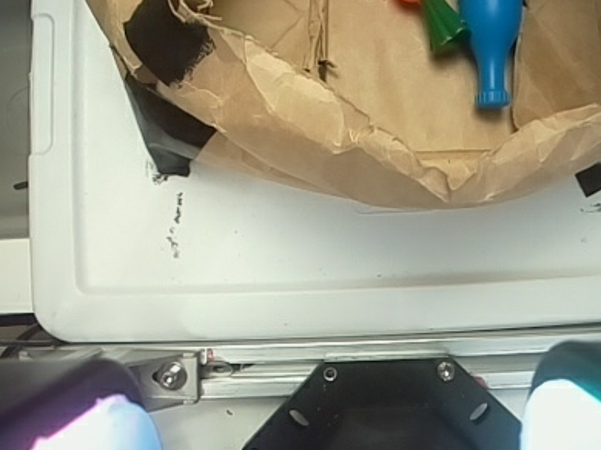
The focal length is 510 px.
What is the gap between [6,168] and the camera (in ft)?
0.976

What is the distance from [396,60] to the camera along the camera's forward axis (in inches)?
10.87

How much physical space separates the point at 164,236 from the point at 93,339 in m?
0.069

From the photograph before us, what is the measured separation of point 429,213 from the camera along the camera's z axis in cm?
27.7

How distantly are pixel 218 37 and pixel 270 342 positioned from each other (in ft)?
0.559

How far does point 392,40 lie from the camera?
0.277m

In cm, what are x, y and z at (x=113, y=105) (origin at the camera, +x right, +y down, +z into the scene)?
(-10.6, -6.7, 28.7)

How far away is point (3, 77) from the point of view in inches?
11.84

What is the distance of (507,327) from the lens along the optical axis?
27.3 centimetres

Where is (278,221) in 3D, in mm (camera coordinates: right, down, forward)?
(-12, -2, 281)

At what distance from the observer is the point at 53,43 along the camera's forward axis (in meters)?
0.289

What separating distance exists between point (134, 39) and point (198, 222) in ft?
0.443

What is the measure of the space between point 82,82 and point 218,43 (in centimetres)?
15.8

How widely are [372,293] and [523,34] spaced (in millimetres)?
166

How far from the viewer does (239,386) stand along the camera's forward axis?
278mm

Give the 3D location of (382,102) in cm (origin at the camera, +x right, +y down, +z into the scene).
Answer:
(4.5, -6.7, 27.7)

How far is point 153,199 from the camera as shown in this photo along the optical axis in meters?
0.284

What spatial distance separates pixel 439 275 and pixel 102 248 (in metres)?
0.187
